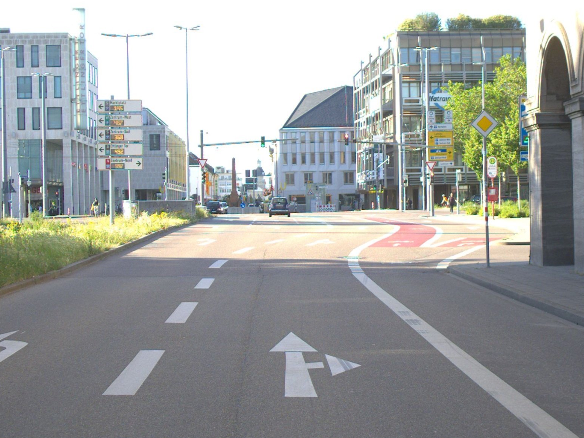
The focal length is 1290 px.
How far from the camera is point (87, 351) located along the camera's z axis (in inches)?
511

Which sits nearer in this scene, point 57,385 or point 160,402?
point 160,402

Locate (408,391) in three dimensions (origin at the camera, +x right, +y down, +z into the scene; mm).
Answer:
(932, 1370, 10351)

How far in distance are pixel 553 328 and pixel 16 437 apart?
856 cm

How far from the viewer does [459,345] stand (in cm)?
1372

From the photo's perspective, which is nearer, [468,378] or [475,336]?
[468,378]

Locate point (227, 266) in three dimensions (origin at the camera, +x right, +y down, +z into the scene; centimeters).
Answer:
(-141, 103, 2839)

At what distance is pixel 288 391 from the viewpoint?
10.4 meters

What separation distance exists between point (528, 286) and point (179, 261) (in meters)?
11.0

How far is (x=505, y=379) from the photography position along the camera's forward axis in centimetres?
1116

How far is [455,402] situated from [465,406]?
5.4 inches

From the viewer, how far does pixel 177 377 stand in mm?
11076

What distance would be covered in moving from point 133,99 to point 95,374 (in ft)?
134

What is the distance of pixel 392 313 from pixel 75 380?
7338 mm

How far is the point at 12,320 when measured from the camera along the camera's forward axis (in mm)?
16016

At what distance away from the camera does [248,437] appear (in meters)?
8.43

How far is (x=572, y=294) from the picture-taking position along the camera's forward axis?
18.8 meters

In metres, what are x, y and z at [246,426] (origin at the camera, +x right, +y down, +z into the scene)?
(-0.31, 1.40, 8.79)

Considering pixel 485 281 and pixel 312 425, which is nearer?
pixel 312 425

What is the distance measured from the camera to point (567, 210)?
1021 inches

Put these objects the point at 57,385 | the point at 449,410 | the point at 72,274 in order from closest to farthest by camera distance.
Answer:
1. the point at 449,410
2. the point at 57,385
3. the point at 72,274

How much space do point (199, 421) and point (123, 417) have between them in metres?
0.60

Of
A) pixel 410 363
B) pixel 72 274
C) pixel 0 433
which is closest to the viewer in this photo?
pixel 0 433
